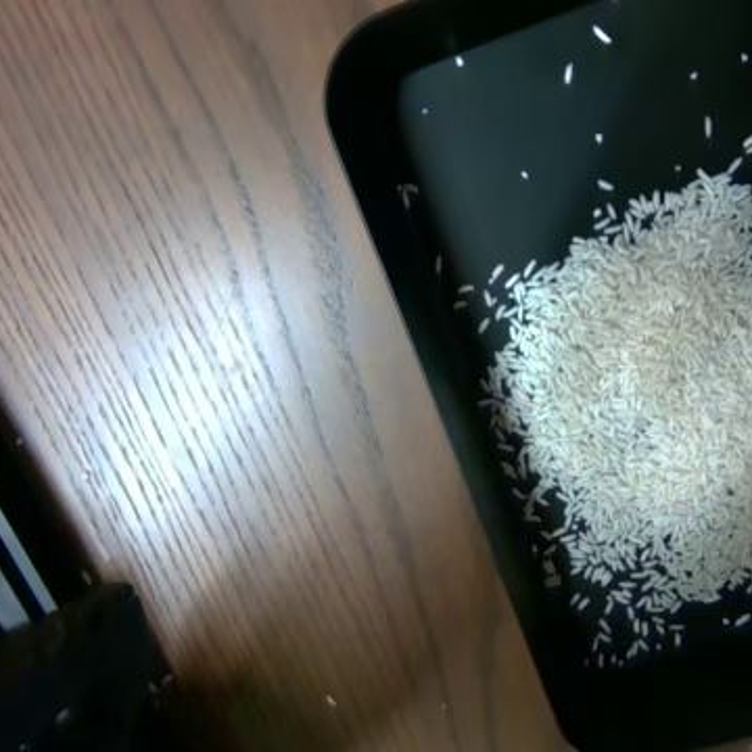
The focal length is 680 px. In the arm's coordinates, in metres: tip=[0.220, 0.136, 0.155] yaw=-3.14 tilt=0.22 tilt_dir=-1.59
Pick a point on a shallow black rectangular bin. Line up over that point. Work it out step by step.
Shallow black rectangular bin: pixel (460, 124)
Spot straight below the gripper: (453, 365)
Error right in the image ≈ 0.002 m
Error up in the image ≈ 0.084 m
Image right, in the arm's axes = (cos(yaw), sin(yaw)) = (cos(-3.14), sin(-3.14)) = (-1.000, -0.002)
Image up, in the arm's axes = (-sin(yaw), cos(yaw)) = (0.002, -1.000)
Move = error right * image right + error up * image up = 0.002 * (-1.000, -0.002) + 0.084 * (0.002, -1.000) = (-0.002, -0.084) m
New position = tip + move = (0.220, 0.136) + (-0.002, -0.084) = (0.218, 0.052) m
Distance to move = sqrt((-0.002)^2 + (-0.084)^2) = 0.084 m
Already lined up (within 0.02 m)? 0.084 >= 0.02, so no
